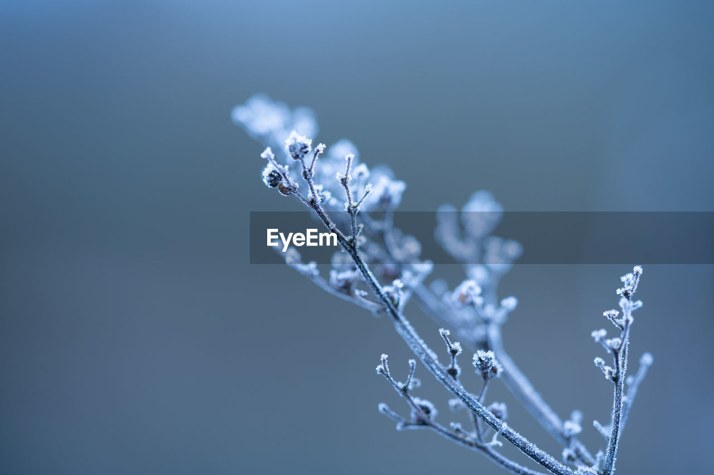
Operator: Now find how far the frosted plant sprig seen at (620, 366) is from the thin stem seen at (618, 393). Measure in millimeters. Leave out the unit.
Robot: 5
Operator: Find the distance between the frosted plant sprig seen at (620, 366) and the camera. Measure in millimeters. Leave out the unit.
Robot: 86
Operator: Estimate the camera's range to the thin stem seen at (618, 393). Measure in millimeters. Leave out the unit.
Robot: 86
